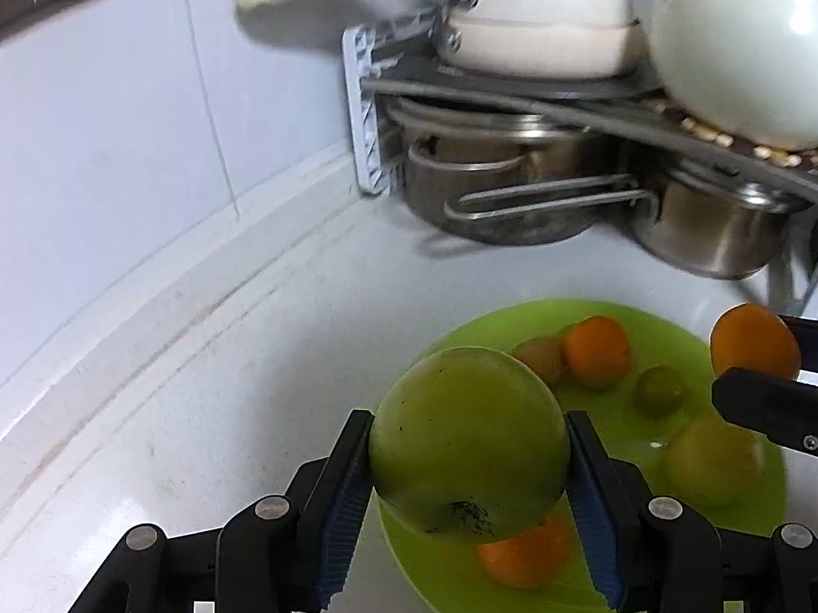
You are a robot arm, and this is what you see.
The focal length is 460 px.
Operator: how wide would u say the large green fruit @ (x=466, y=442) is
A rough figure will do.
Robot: Just about 4 centimetres.
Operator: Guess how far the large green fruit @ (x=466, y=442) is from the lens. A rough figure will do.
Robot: Roughly 9 centimetres.
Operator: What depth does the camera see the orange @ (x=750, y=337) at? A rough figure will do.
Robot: It's roughly 13 centimetres from the lens.
